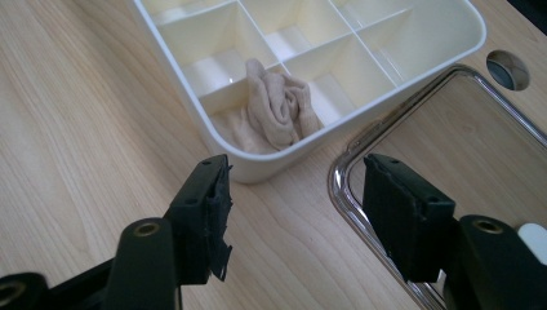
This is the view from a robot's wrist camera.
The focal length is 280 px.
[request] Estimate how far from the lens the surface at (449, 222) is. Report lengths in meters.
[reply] 0.067m
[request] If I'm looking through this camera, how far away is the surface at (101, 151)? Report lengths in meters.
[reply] 0.193m
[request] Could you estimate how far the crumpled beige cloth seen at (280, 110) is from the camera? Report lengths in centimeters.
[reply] 16.0cm
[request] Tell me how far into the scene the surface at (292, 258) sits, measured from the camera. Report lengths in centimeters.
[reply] 19.0cm
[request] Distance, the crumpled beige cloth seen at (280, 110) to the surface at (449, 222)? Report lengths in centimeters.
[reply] 10.9cm
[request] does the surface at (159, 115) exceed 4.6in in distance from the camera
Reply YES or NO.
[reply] YES
